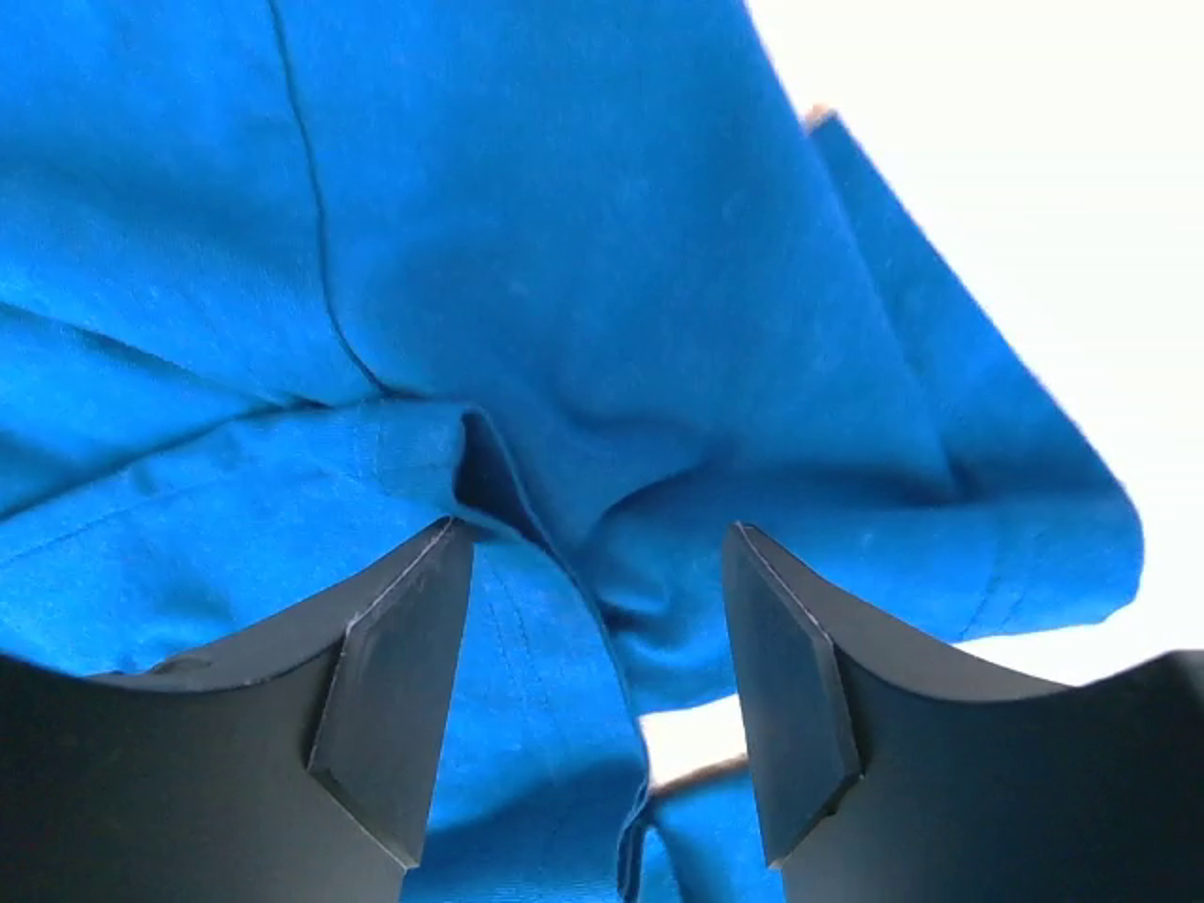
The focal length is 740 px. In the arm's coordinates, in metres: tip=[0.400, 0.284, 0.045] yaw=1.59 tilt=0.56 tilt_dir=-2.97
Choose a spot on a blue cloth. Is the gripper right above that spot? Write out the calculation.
Blue cloth: at (362, 268)
Where the gripper would land: (597, 516)
Gap right in the picture ≈ -0.048 m
Gap up in the picture ≈ 0.052 m
Picture right, in the arm's axes = (cos(yaw), sin(yaw)) = (cos(1.59), sin(1.59)) = (-0.019, 1.000)
Picture up, in the arm's axes = (-sin(yaw), cos(yaw)) = (-1.000, -0.019)
Move = gap right × picture right + gap up × picture up = -0.048 × (-0.019, 1.000) + 0.052 × (-1.000, -0.019) = (-0.051, -0.049) m
Goal = tip + move = (0.400, 0.284) + (-0.051, -0.049) = (0.349, 0.235) m
Length of the move = √((-0.051)² + (-0.049)²) = 0.071 m
Lined up (within 0.02 m)? 0.071 ≥ 0.02, so no
